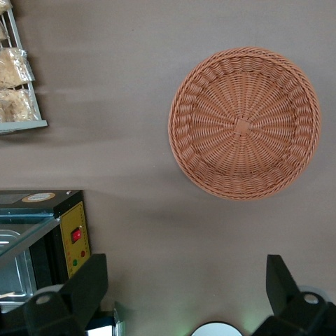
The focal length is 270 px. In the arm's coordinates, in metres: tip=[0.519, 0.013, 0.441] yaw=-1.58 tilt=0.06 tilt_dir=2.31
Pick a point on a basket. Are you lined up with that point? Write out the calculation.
Basket: at (243, 124)
Where the gripper would land: (210, 155)
Offset right in the picture ≈ 0.069 m
Offset up in the picture ≈ 0.065 m
Picture right, in the arm's axes = (cos(yaw), sin(yaw)) = (cos(-1.58), sin(-1.58)) = (-0.009, -1.000)
Picture up, in the arm's axes = (-sin(yaw), cos(yaw)) = (1.000, -0.009)
Move = offset right · picture right + offset up · picture up = 0.069 · (-0.009, -1.000) + 0.065 · (1.000, -0.009) = (0.064, -0.070) m
New position = tip + move = (0.519, 0.013) + (0.064, -0.070) = (0.583, -0.057) m
Distance to move = √(0.064² + (-0.070)²) = 0.095 m
Lined up (within 0.02 m)? 0.095 ≥ 0.02, so no
